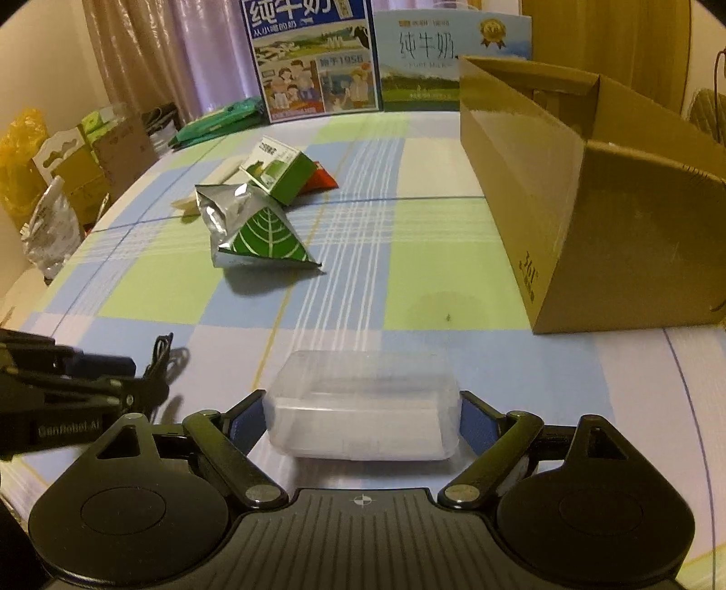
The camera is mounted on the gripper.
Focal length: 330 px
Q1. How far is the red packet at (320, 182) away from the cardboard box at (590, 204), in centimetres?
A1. 29.3 centimetres

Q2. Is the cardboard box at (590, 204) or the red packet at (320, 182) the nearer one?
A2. the cardboard box

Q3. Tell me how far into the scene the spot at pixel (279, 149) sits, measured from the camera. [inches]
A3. 13.6 inches

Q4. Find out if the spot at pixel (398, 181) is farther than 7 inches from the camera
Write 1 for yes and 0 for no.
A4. 1

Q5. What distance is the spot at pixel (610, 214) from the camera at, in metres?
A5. 0.130 metres

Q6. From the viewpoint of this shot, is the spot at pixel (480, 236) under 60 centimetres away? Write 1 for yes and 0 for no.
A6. 1

